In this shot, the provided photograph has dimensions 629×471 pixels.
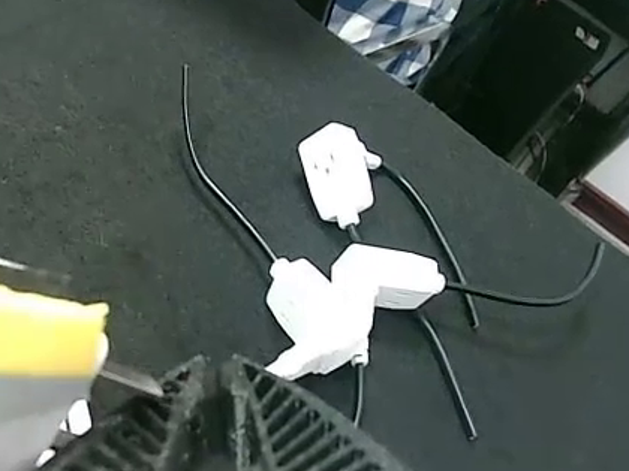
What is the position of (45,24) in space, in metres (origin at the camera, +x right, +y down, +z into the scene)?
(-0.141, -0.111, 0.352)

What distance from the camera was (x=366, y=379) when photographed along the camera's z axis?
1.006ft

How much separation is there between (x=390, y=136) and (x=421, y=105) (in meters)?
0.044

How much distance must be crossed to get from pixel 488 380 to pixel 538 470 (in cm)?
4.4

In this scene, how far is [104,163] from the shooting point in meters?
0.316

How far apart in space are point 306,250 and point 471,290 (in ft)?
0.293

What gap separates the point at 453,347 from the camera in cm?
33.5

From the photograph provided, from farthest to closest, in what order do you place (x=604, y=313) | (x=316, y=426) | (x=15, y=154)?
1. (x=604, y=313)
2. (x=15, y=154)
3. (x=316, y=426)

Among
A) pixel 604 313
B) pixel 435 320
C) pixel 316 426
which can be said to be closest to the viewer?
pixel 316 426

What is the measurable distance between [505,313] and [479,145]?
4.78 inches

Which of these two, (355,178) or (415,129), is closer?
(355,178)

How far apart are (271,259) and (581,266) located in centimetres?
19.3

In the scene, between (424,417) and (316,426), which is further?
(424,417)

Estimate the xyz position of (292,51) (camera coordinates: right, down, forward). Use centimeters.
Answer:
(-1.3, -11.2, 41.8)

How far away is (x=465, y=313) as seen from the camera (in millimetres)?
351

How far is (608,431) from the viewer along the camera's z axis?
0.344 metres

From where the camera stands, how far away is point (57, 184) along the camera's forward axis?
0.985 feet

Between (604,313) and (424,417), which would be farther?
(604,313)

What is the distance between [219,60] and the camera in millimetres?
388

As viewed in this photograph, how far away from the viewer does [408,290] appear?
0.328 metres

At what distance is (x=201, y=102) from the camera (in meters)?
0.363

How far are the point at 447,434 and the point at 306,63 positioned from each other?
231mm

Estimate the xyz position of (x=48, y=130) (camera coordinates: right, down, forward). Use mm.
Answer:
(-125, -50, 315)
